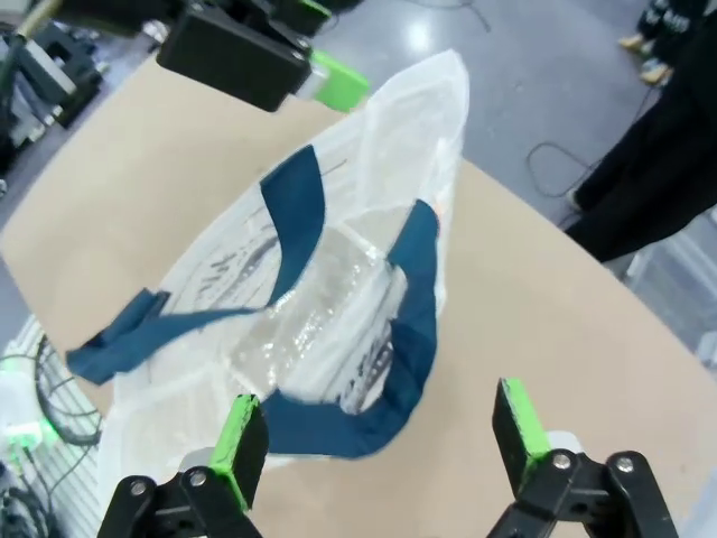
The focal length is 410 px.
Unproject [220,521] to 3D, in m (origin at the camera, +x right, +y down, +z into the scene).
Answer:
(-0.031, 0.052, 0.072)

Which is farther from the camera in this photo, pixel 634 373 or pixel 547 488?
pixel 634 373

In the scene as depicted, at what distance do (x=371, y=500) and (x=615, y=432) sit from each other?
0.986ft

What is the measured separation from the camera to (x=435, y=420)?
42.9 cm

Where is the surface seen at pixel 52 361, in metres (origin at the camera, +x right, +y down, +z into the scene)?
(-0.580, 0.156, 0.588)

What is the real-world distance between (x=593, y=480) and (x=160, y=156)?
0.654 meters

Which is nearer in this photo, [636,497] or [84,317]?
[636,497]

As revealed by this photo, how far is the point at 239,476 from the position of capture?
0.311 ft

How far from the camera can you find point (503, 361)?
42.1 cm

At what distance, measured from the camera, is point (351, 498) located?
0.436m

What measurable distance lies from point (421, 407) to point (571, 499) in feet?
1.203

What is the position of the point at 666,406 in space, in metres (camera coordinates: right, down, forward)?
(0.370, 0.158, 0.384)

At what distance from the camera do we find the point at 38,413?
0.565 metres

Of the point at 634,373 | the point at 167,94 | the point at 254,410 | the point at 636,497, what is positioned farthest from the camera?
the point at 167,94

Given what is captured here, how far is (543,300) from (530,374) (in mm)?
84

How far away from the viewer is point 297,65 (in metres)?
0.158

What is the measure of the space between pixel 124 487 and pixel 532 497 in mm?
94

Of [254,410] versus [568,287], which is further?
[568,287]

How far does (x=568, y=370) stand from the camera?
0.407 m

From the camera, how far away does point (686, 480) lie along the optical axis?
1.192 feet

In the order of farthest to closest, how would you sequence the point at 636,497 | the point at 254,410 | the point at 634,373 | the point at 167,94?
the point at 167,94 > the point at 634,373 > the point at 254,410 > the point at 636,497

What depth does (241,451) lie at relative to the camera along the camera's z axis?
10.1 centimetres

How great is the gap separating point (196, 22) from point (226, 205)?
41.6 centimetres
